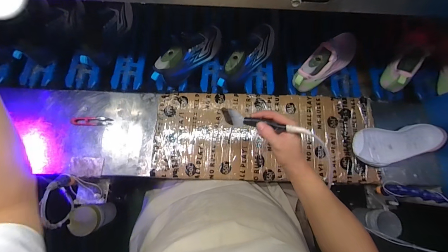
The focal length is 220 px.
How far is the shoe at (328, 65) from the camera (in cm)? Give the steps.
Edges: (292, 83), (356, 39)
Actual size parallel to the image plane ≈ 22.9 cm
Size in the image = √((356 − 292)² + (83 − 39)²) = 78 px
Distance from the camera = focal length × actual size ÷ size in the image = 220 × 22.9 ÷ 78 = 64.6 cm
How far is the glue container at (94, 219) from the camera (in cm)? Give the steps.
Edges: (67, 227), (115, 205)
Actual size parallel to the image plane ≈ 15.1 cm
Size in the image = √((115 − 67)² + (227 − 205)²) = 53 px
Distance from the camera = focal length × actual size ÷ size in the image = 220 × 15.1 ÷ 53 = 62.7 cm
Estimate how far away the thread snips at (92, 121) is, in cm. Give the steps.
Edges: (70, 121), (114, 121)
Actual size parallel to the image plane ≈ 12.0 cm
Size in the image = 114 − 70 = 44 px
Distance from the camera = focal length × actual size ÷ size in the image = 220 × 12.0 ÷ 44 = 60.0 cm
